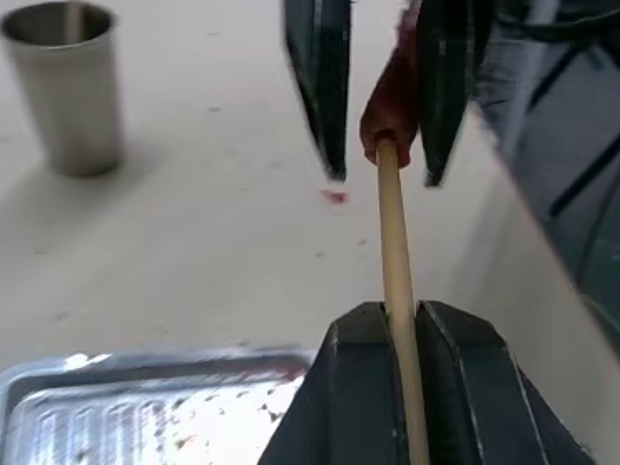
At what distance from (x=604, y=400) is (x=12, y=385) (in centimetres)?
24.4

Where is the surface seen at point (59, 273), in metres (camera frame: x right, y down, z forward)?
(-0.123, 0.020, 0.330)

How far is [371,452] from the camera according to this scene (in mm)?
62

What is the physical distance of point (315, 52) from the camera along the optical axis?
0.403 feet

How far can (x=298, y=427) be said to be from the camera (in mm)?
69

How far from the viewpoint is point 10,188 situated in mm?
386

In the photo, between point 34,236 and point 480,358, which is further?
point 34,236

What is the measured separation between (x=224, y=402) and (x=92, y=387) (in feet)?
0.18

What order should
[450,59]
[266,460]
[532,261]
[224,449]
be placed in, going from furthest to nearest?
[532,261] → [224,449] → [450,59] → [266,460]

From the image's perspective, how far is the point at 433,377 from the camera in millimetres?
78

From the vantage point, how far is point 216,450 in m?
0.24

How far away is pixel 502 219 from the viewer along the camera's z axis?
361 mm

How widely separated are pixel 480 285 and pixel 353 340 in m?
0.26

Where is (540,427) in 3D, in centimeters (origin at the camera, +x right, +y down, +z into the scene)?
(2.4, 2.0, 6.5)

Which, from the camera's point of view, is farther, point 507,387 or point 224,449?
point 224,449

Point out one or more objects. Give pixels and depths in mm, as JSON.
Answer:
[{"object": "wooden skewer", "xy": [393, 281], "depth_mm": 100}, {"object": "dark red sausage", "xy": [390, 99], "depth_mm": 138}, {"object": "cup", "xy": [66, 86], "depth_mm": 379}]

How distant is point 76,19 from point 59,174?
9.1 centimetres

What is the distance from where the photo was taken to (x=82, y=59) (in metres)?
0.37
